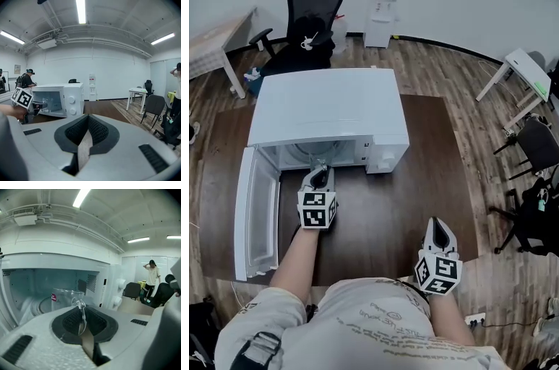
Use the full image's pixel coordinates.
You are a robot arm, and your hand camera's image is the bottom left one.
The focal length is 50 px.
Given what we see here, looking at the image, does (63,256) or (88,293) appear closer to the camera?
(63,256)

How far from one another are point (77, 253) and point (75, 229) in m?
1.280

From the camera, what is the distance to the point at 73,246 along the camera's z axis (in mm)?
2088

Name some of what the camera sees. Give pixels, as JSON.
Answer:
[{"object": "clear glass cup", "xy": [62, 299]}]

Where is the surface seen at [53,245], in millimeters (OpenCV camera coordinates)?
(-1449, -1389, 1624)

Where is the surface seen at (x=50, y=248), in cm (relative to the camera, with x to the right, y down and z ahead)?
(-154.2, -126.9, 158.2)

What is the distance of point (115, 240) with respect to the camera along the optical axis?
3.252 meters

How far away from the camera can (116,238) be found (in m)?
2.829

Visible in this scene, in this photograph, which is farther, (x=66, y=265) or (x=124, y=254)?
(x=124, y=254)

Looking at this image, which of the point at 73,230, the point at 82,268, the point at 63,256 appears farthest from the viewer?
the point at 73,230

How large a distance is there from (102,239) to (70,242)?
166.6cm

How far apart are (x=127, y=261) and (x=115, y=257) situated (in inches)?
40.23

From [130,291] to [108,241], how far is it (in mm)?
2749

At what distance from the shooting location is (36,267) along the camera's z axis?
0.076 meters

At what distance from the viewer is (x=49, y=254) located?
8.4 centimetres

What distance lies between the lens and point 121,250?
339.9 cm

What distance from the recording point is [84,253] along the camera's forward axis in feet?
8.054

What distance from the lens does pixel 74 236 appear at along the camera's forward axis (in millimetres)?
2030
